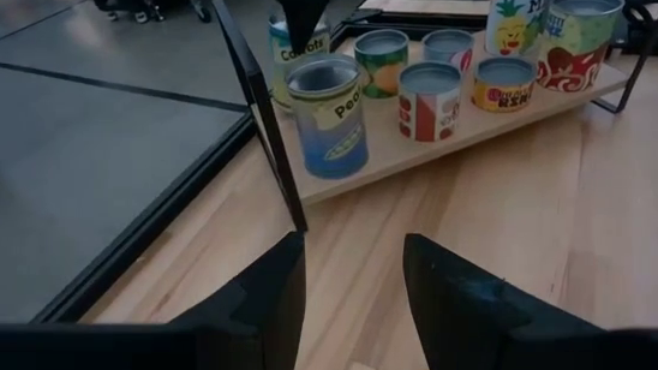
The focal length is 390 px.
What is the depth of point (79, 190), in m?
1.908
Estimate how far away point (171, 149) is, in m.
2.039
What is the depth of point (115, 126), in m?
2.301
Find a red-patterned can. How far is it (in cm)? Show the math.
Pixel: (576, 37)
Opposite edges: (545, 29), (605, 49)
Apparent size = sqrt((605 - 545)^2 + (49 - 29)^2) = 63 px
Real size ≈ 6.1 cm
Distance from the camera = focal length * real size / apparent size = 390 * 6.1 / 63 = 37.8 cm
